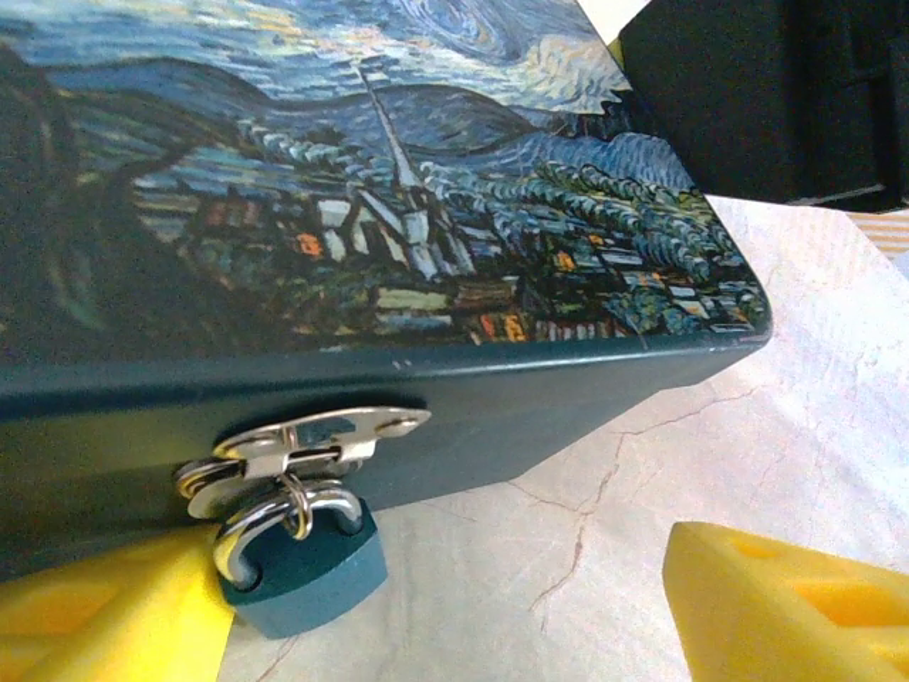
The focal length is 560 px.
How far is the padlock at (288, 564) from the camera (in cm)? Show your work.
Real span ≈ 2.5 cm
Endpoints: (223, 594), (376, 526)
Apparent span = √((376 − 223)² + (594 − 526)²) = 167 px
Distance from the camera = focal length × real span / apparent span = 560 × 2.5 / 167 = 8.4 cm
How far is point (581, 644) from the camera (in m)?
0.13
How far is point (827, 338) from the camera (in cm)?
29.7
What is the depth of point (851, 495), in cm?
22.6
